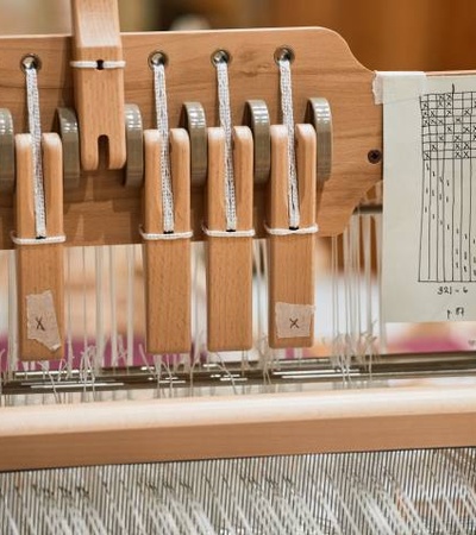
Q1. What's the depth of pixel <456, 188> in this frame?
A1. 92.6 cm

Q2. Please determine how far apart the white cord at <290, 140> and the wooden peg at <39, 257> are.
A2. 13.5 cm

Q3. What is the depth value of the wooden peg at <39, 257>?
A3. 87.6 cm

